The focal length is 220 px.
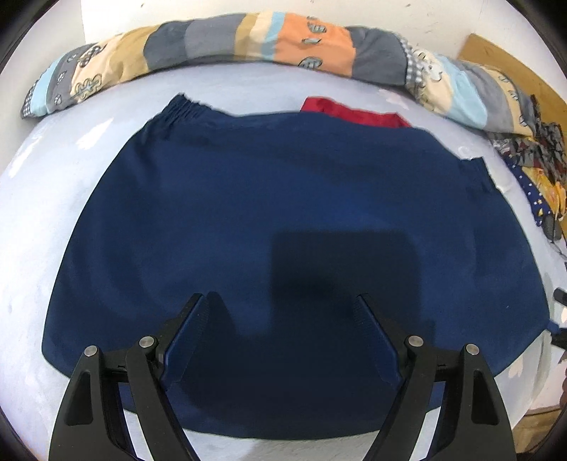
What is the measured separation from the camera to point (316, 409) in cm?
9.1

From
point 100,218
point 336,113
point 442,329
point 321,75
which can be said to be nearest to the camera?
point 442,329

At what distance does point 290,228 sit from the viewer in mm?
142

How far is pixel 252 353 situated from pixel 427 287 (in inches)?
4.92

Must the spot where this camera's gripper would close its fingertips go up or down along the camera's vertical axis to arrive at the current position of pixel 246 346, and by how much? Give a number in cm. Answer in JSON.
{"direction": "down", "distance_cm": 2.4}

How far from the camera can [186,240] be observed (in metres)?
0.138

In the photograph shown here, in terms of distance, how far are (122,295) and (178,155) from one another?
0.435 feet

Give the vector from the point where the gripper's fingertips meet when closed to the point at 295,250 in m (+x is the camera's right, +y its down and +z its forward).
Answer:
(0.009, -0.027, 0.004)

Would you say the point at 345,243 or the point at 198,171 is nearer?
the point at 345,243

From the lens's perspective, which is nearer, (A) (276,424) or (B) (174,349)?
(B) (174,349)

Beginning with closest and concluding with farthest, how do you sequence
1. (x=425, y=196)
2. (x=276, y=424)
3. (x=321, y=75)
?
(x=276, y=424) → (x=425, y=196) → (x=321, y=75)

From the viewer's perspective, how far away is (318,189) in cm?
15.9

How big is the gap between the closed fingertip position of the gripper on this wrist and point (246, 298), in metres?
0.022

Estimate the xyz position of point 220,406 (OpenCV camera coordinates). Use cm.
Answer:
(-3.4, 9.4, 9.1)

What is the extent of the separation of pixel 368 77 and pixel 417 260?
453 mm

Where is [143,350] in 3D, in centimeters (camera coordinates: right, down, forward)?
(-5.1, 4.1, 6.0)

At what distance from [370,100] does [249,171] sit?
1.109ft

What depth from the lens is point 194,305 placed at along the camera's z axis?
0.096 meters

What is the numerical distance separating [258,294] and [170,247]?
6.9 centimetres

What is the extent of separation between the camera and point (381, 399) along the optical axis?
0.089 meters

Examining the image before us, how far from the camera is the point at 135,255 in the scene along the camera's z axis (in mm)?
131

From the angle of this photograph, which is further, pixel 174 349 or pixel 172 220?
pixel 172 220

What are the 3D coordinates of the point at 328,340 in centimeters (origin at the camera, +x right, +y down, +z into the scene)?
(2.6, 5.7, 11.0)

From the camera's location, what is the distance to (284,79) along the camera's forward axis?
33.8 cm

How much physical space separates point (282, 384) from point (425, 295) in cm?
11.1

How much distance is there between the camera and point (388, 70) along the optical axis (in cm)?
33.0

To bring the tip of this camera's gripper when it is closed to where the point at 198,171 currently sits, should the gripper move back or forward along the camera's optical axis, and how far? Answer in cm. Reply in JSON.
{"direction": "forward", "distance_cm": 3.5}
